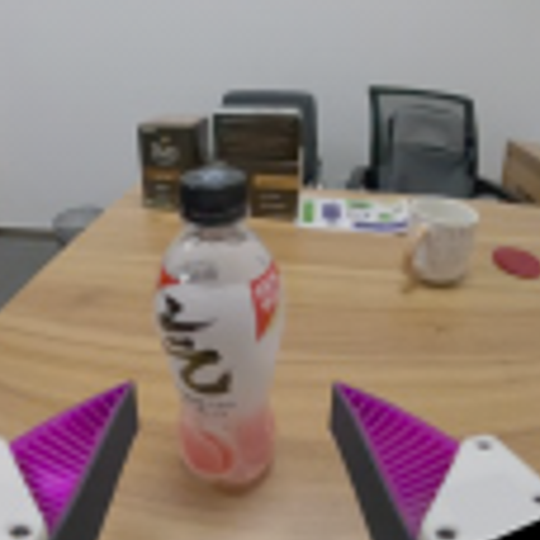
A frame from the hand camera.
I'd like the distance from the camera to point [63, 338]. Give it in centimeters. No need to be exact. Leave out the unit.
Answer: 39
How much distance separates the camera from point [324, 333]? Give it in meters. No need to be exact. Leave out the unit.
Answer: 0.42
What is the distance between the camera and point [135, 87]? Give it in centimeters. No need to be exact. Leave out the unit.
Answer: 171
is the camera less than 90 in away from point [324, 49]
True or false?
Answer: true
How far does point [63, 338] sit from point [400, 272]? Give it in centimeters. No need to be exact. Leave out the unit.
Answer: 41
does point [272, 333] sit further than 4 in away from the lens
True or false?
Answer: true
